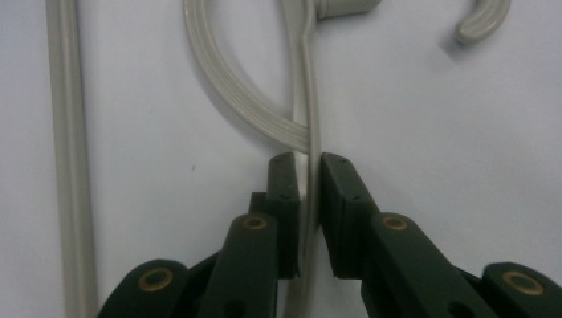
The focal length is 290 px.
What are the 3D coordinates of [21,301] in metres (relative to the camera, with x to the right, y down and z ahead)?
(-0.096, 0.053, 0.107)

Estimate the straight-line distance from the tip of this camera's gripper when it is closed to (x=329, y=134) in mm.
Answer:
19

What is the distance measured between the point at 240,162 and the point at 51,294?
0.283ft

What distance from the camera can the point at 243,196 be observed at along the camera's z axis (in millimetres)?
113

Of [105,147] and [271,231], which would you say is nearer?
[271,231]

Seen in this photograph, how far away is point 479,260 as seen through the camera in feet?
0.354

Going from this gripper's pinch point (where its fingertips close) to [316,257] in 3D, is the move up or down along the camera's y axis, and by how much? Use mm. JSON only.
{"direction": "down", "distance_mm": 25}

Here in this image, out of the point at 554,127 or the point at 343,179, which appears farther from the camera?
the point at 554,127

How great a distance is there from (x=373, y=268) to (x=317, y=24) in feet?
0.336

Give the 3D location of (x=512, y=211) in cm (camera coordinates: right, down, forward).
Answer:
(9.0, 2.0, 11.0)

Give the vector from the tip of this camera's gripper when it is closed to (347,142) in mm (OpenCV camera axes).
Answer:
(18, -13, 4)

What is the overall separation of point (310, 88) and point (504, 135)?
82 millimetres

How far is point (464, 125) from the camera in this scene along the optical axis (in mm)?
117

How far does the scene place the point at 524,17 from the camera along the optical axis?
12.5 cm

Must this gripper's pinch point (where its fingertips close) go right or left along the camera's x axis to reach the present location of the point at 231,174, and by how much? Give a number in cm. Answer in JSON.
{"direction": "left", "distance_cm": 2.8}

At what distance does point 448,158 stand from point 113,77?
14.3 centimetres

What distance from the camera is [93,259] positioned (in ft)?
0.362

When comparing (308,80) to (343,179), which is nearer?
(343,179)

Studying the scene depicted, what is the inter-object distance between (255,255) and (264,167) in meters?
0.054

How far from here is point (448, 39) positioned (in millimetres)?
124

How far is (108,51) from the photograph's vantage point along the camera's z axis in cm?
12.5

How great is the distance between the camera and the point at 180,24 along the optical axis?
0.127 meters

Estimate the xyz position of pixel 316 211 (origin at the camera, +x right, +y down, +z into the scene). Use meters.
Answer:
(0.011, 0.017, 0.093)

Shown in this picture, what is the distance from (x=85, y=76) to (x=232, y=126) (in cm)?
6.8

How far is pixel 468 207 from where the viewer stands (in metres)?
0.111
